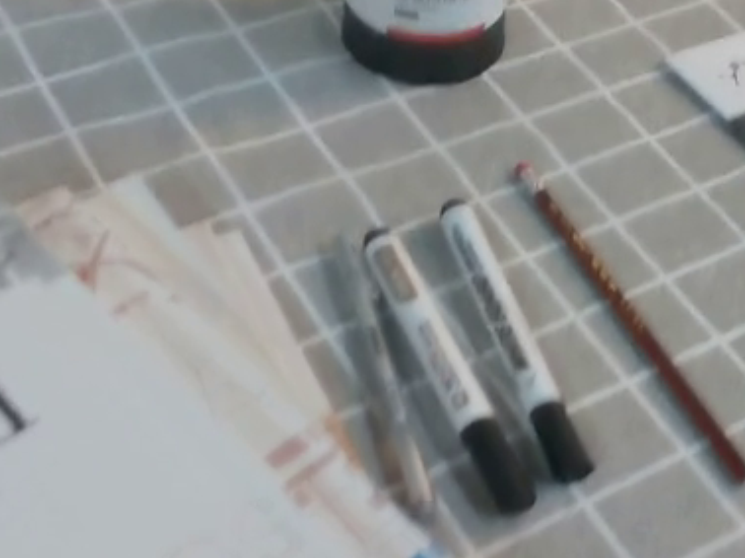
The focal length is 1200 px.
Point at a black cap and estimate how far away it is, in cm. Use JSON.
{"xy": [570, 464], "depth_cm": 40.2}
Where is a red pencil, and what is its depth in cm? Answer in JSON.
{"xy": [734, 462], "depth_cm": 41.3}
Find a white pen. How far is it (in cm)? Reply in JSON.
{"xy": [452, 383], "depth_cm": 41.5}
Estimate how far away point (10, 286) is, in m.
0.43
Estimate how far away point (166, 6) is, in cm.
55.9
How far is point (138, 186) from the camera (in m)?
0.47
